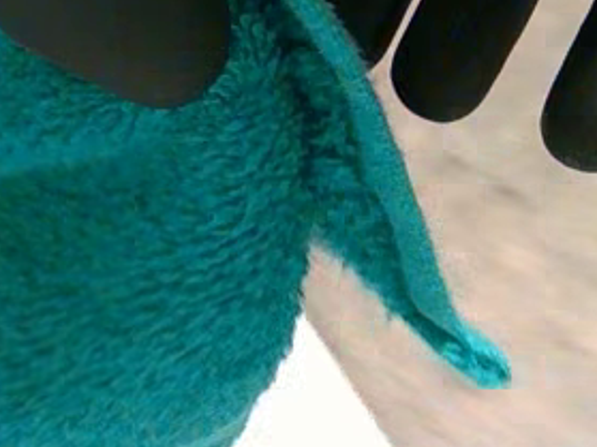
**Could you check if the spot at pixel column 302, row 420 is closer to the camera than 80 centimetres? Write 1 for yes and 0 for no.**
1

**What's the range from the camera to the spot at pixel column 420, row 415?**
57.3 centimetres.

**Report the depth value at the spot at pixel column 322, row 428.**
52.1 centimetres.

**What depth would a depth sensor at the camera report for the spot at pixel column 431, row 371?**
57.0 centimetres.

